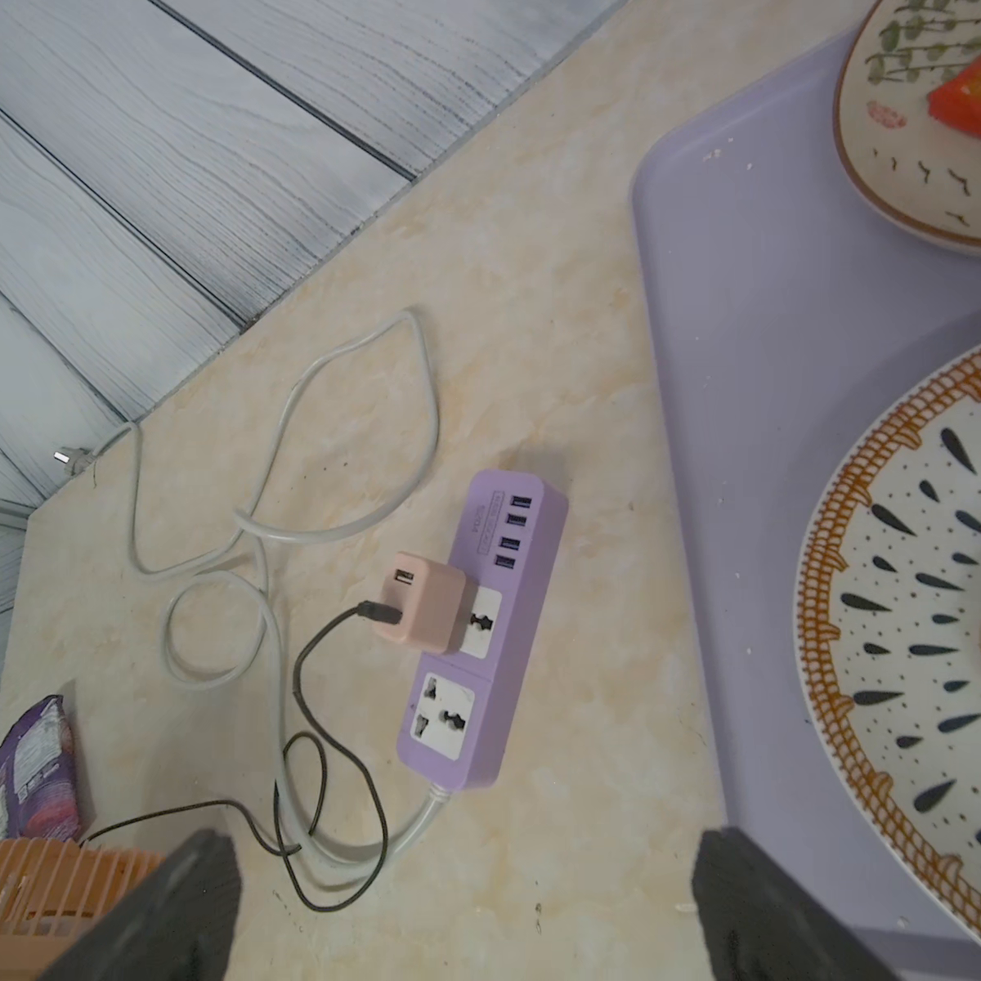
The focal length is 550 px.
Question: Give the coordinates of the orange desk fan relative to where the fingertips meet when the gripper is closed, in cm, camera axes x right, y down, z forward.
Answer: (-24.5, 15.1, 21.2)

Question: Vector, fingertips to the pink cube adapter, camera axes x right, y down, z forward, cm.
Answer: (-2.3, -0.8, 18.4)

